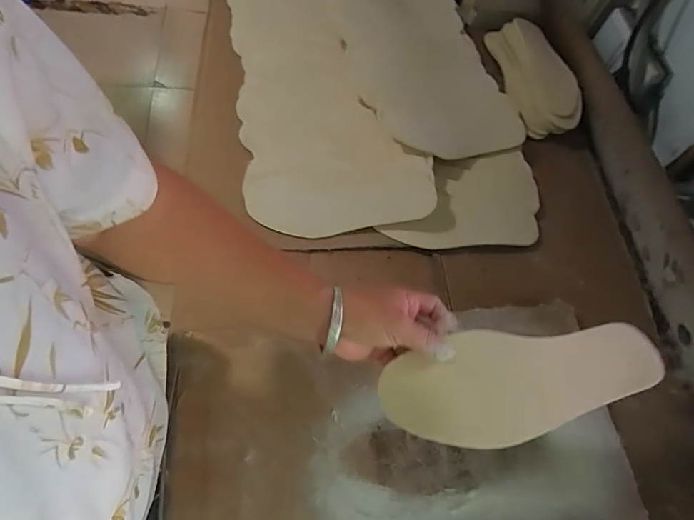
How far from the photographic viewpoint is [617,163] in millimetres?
731

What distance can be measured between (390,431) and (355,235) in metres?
0.284

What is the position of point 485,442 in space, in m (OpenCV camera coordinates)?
(0.118, 0.155, 0.357)

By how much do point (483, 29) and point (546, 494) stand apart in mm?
922

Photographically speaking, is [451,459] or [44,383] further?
[451,459]

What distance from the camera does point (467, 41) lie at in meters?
0.828

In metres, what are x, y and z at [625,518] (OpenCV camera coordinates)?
(0.322, 0.299, 0.484)

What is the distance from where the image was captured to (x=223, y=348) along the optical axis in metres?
0.550

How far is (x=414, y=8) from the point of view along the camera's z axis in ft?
2.793

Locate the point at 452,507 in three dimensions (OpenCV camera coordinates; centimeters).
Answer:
(12.3, 28.8, 48.8)

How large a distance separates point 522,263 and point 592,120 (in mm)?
334

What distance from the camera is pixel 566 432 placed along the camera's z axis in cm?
51.6

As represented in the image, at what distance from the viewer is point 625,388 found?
386 mm

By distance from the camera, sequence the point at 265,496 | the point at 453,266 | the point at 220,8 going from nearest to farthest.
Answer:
the point at 265,496 → the point at 453,266 → the point at 220,8

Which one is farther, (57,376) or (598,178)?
(598,178)

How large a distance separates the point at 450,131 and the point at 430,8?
34.8 centimetres

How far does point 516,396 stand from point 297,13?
31.21 inches

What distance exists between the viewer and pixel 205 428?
20.01 inches

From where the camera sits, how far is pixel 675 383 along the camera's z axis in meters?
0.629

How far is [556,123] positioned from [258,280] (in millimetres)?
684

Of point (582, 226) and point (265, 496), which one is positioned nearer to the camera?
point (265, 496)

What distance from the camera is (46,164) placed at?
0.794 ft

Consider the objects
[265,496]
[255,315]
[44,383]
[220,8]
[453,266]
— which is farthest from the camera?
[220,8]
